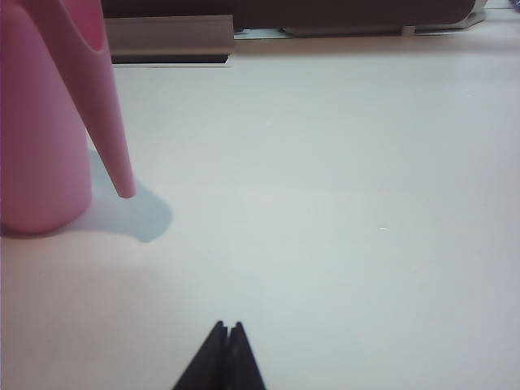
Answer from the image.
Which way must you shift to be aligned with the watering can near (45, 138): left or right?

left

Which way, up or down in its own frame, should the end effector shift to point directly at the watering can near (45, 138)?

down

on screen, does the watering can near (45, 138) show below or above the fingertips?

above

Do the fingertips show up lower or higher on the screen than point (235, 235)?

lower

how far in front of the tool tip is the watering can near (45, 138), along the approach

6.9 in

